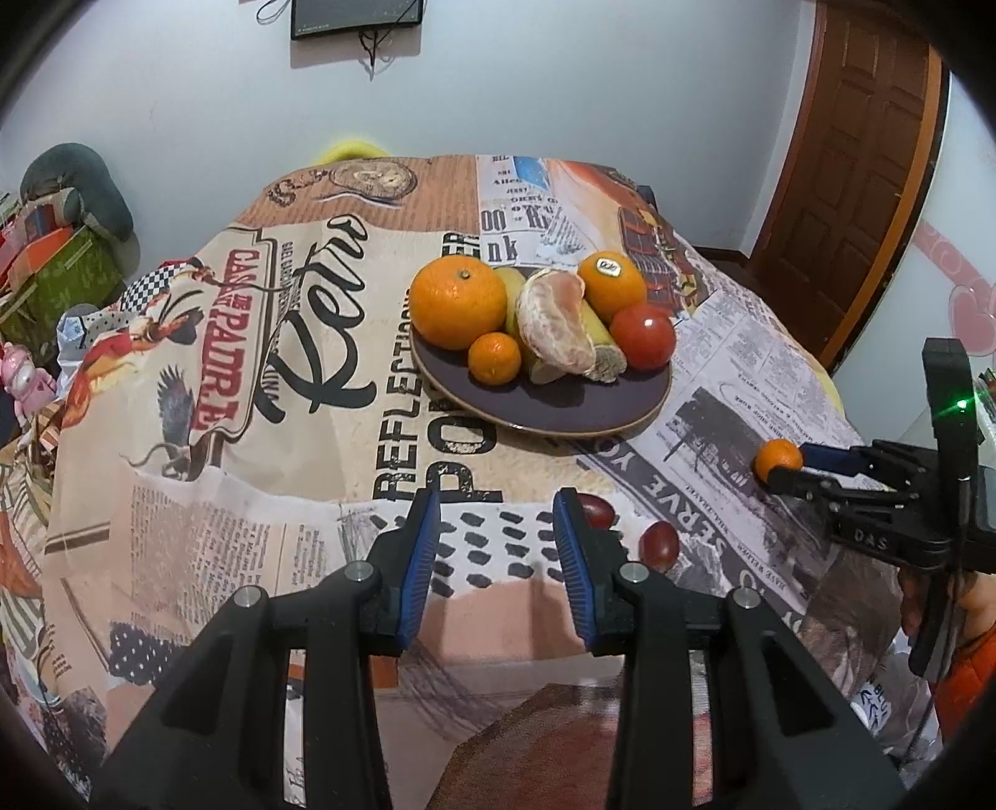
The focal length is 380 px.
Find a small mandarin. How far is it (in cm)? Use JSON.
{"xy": [494, 356], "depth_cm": 23.3}
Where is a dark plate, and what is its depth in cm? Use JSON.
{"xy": [560, 405], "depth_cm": 24.9}
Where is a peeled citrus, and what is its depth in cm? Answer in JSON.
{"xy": [551, 329], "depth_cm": 21.7}
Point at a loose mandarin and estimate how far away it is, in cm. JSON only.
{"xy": [777, 460], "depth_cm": 20.6}
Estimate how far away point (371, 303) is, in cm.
31.3
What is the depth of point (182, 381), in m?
0.208
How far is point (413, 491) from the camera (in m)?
0.198
